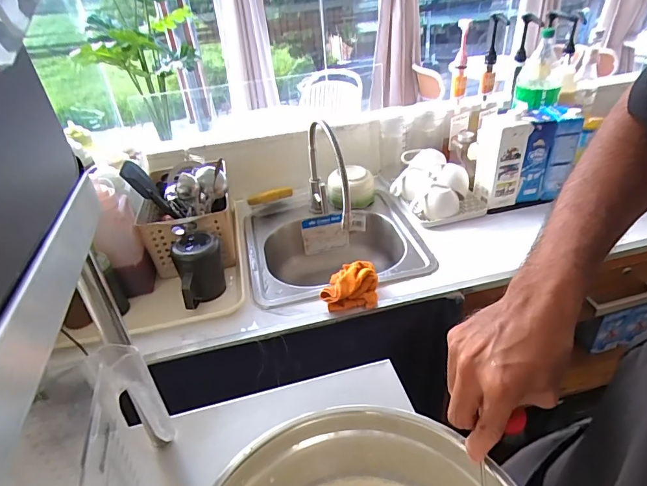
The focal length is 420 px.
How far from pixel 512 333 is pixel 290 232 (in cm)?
70.0

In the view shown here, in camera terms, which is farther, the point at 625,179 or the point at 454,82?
the point at 454,82

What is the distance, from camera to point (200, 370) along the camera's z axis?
0.709 m

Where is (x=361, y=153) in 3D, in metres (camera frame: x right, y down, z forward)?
(0.097, -0.229, 1.072)

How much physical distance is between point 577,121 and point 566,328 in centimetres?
75.8

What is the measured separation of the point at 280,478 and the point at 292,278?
0.627 metres

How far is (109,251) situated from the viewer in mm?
728

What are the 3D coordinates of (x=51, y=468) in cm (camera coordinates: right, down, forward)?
(-27.0, 22.4, 42.7)

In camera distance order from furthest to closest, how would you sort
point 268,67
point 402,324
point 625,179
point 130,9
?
point 268,67, point 130,9, point 402,324, point 625,179

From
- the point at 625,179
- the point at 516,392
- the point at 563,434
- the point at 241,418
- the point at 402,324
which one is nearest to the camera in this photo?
the point at 516,392

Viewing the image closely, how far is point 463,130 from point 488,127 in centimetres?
10.6

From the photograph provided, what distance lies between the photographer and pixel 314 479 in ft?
1.367

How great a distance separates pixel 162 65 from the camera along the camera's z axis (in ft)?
6.332

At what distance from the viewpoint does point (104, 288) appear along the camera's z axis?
1.392 ft

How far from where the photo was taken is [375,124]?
3.518 ft

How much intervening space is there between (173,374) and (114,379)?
32.8 cm

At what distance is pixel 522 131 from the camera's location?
2.850 feet

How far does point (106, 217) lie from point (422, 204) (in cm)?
63.1

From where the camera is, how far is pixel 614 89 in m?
1.109

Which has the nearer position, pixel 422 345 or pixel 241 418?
pixel 241 418

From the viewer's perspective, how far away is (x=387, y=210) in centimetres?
99.6

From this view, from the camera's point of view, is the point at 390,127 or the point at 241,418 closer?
the point at 241,418

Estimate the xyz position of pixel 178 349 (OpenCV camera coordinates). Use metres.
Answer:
(-0.241, 0.177, 0.710)
